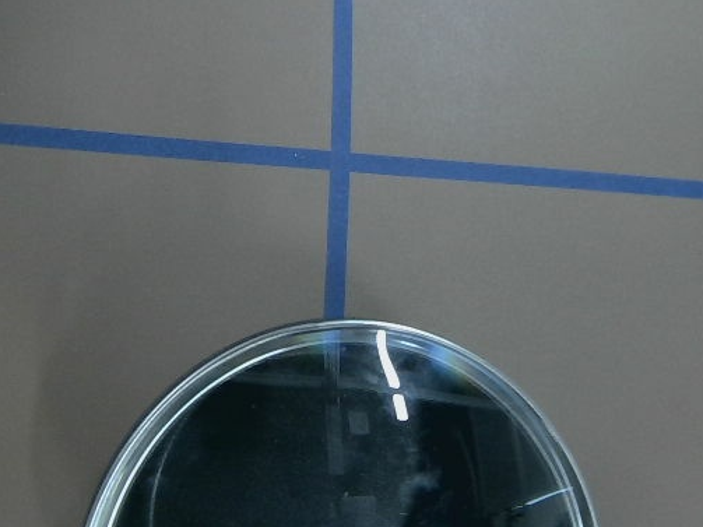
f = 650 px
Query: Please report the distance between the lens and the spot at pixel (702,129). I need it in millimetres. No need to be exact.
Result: about 357 mm
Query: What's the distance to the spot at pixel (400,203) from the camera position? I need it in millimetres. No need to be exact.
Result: about 323 mm
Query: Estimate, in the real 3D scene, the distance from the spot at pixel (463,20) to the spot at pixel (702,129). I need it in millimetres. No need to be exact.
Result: about 144 mm
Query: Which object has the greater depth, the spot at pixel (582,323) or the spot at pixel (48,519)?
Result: the spot at pixel (582,323)
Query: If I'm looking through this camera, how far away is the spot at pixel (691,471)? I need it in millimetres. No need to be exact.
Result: about 333 mm
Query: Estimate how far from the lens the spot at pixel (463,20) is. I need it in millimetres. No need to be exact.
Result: about 340 mm
